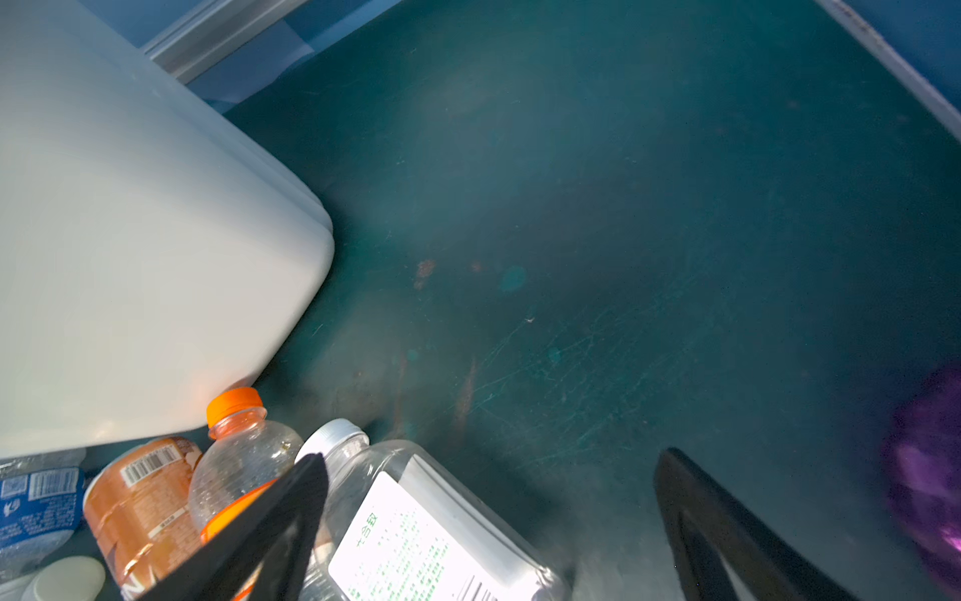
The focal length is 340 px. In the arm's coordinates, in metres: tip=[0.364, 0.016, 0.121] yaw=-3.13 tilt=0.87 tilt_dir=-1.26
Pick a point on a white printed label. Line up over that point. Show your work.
White printed label: pixel (398, 558)
Where the gripper would land: (541, 436)
Offset right in the picture ≈ -0.066 m
Offset up in the picture ≈ -0.048 m
Picture right, in the arm's axes = (cos(yaw), sin(yaw)) = (cos(-3.13), sin(-3.13)) = (-1.000, -0.012)
Picture up, in the arm's axes = (-sin(yaw), cos(yaw)) = (0.012, -1.000)
Move = offset right · picture right + offset up · picture up = -0.066 · (-1.000, -0.012) + (-0.048) · (0.012, -1.000) = (0.065, 0.049) m
New position = tip + move = (0.364, 0.016) + (0.065, 0.049) = (0.429, 0.065) m
Distance to move = √(0.065² + 0.049²) = 0.081 m
Lined up before the move (within 0.02 m)? 0.081 ≥ 0.02, so no
